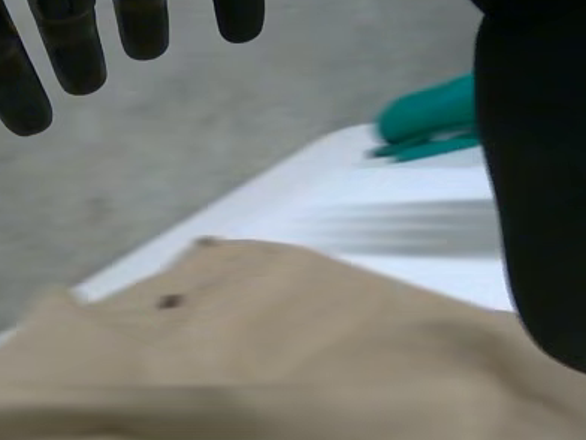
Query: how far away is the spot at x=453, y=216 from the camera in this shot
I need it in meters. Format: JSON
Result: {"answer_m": 0.475}
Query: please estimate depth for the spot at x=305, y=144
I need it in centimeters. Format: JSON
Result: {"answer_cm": 96.8}
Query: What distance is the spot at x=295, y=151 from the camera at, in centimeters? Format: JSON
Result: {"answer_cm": 95.3}
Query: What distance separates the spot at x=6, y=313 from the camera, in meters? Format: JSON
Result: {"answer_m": 0.639}
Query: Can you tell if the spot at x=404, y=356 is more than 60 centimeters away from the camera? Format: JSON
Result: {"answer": false}
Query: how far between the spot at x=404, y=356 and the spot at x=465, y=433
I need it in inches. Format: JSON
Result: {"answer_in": 2.4}
